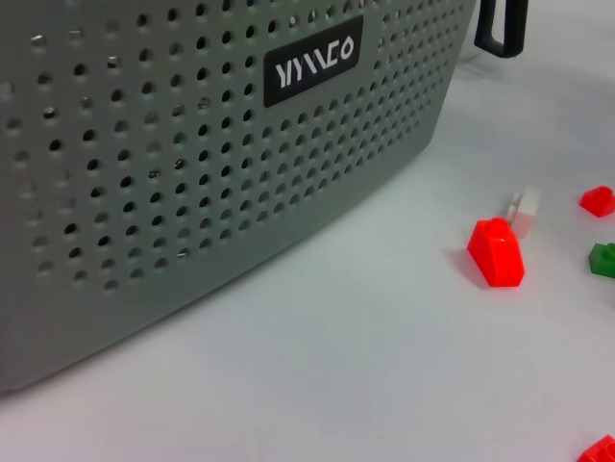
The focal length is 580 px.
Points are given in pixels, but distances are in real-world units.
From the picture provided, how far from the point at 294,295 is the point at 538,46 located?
0.449m

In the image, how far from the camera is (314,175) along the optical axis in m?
0.273

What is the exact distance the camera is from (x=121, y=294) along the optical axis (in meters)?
0.220

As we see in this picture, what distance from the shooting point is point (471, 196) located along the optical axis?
1.188ft

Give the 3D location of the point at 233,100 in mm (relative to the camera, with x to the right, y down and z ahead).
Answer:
(-24, -48, 209)

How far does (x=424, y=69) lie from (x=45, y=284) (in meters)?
0.219

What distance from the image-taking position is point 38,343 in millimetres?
206

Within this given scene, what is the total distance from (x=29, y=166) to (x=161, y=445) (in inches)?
4.25

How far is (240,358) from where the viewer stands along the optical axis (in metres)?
0.245

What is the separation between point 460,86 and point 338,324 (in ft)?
0.999

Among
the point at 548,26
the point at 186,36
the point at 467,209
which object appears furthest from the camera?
the point at 548,26

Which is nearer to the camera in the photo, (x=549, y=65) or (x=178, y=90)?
(x=178, y=90)

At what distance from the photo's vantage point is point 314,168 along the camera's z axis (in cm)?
27.0

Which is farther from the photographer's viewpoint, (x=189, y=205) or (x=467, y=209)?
(x=467, y=209)

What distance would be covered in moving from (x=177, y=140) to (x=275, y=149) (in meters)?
0.050

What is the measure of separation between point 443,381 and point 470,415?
1.8 cm

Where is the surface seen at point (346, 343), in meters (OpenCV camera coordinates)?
(0.020, 0.048, 0.258)

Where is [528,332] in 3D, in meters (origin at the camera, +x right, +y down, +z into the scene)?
(0.106, 0.045, 0.276)

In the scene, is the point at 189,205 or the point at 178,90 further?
the point at 189,205

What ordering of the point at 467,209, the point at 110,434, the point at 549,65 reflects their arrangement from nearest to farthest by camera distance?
the point at 110,434, the point at 467,209, the point at 549,65

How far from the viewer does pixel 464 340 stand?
10.53 inches

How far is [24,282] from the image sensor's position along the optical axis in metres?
0.187

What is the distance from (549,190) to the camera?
379mm
